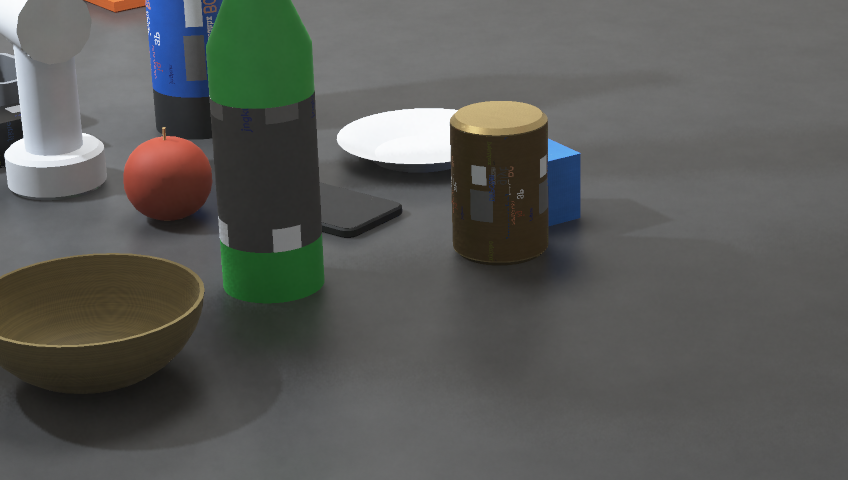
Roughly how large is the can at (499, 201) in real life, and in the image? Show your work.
True size ≈ 12.6 cm
Edge pixels: (498, 101), (500, 265)
Size in the image = sqrt((500 - 498)^2 + (265 - 101)^2) = 164 px
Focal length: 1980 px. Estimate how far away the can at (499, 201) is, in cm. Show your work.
Distance from the camera = focal length * true size / size in the image = 1980 * 12.6 / 164 = 152.1 cm
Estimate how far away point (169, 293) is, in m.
1.39
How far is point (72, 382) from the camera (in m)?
1.28
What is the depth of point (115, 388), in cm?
130.6
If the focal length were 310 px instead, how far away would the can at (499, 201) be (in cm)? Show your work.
Distance from the camera = focal length * true size / size in the image = 310 * 12.6 / 164 = 23.8 cm
